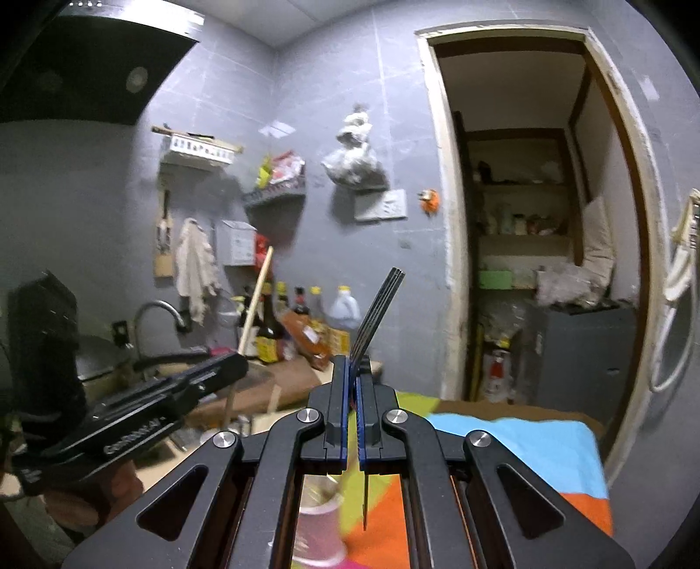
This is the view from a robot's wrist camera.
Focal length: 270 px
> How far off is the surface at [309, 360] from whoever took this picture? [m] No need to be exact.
I'd estimate 0.81 meters.
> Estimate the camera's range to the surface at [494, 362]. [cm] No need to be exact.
I'd estimate 152 centimeters.
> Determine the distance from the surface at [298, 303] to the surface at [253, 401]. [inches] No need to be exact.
It's about 18 inches.
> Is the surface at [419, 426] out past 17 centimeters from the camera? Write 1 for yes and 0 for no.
0
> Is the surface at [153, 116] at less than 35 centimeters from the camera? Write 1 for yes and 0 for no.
0
